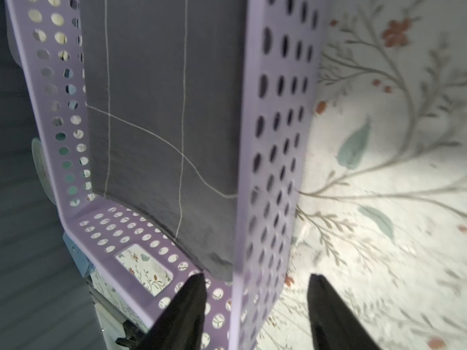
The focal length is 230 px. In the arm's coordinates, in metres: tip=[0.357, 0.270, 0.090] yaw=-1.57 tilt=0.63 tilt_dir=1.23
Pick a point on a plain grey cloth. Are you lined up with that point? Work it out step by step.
Plain grey cloth: pixel (158, 58)
Where the gripper would land if lowered straight down: (325, 212)
Offset right in the picture ≈ -0.088 m
Offset up in the picture ≈ 0.092 m
Picture right, in the arm's axes = (cos(yaw), sin(yaw)) = (cos(-1.57), sin(-1.57)) = (0.001, -1.000)
Picture up, in the arm's axes = (-sin(yaw), cos(yaw)) = (1.000, 0.001)
Move = offset right × picture right + offset up × picture up = -0.088 × (0.001, -1.000) + 0.092 × (1.000, 0.001) = (0.092, 0.088) m
Goal = tip + move = (0.357, 0.270) + (0.092, 0.088) = (0.449, 0.358) m
Distance to move = √(0.092² + 0.088²) = 0.127 m
Lined up (within 0.02 m)? 0.127 ≥ 0.02, so no
